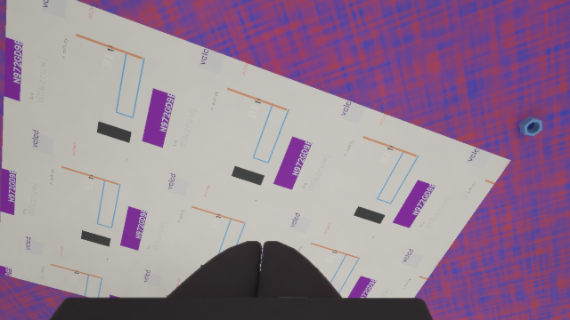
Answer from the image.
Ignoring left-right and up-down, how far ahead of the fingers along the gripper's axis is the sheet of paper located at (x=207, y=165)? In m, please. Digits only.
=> 0.096
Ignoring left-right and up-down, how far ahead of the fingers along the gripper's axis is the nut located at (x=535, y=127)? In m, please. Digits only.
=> 0.092
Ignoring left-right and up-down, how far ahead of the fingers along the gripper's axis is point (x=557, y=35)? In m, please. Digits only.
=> 0.094
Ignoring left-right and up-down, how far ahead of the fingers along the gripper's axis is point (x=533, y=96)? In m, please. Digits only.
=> 0.094
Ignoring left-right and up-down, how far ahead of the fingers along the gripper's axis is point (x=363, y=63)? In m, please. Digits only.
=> 0.095
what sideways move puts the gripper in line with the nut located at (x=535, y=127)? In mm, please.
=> right 154
